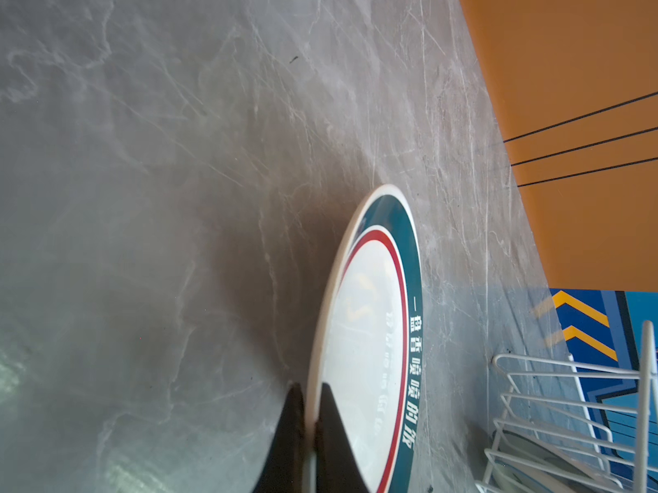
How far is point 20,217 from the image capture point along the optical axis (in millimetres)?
89

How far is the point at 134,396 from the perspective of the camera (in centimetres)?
10.8

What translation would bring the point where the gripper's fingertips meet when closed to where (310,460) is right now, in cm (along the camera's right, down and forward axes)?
(0.3, -0.2, -2.8)

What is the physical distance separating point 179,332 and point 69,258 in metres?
0.05

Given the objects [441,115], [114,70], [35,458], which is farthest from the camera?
[441,115]

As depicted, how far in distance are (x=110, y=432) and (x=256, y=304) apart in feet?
0.24

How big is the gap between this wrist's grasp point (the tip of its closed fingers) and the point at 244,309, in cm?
6.0

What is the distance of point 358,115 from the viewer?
0.20m

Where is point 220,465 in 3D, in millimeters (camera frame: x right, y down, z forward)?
(-51, 96, 127)

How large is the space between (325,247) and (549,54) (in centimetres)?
38.2

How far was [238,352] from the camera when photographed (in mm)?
135

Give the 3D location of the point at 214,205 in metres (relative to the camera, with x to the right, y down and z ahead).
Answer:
(-0.057, -0.019, 0.133)

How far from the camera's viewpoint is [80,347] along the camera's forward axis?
9.8 cm

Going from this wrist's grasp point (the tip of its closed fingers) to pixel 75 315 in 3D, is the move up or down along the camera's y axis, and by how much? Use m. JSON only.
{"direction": "up", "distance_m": 0.025}

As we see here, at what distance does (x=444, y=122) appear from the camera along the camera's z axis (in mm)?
288

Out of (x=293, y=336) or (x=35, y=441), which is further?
(x=293, y=336)

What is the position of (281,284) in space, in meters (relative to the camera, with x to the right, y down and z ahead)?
(-0.027, 0.019, 0.153)

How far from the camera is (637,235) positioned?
0.41 m

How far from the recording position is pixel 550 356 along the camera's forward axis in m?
0.46

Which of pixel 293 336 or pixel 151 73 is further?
pixel 293 336

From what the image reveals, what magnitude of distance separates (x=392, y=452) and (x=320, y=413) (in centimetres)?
13.7

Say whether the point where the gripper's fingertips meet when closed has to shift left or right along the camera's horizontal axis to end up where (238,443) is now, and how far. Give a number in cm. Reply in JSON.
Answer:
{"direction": "left", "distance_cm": 3.7}

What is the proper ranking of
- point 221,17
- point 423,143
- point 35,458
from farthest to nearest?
point 423,143, point 221,17, point 35,458

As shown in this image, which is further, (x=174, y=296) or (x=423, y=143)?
(x=423, y=143)

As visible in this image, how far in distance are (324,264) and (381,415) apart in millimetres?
93

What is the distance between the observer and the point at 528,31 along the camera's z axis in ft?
1.13
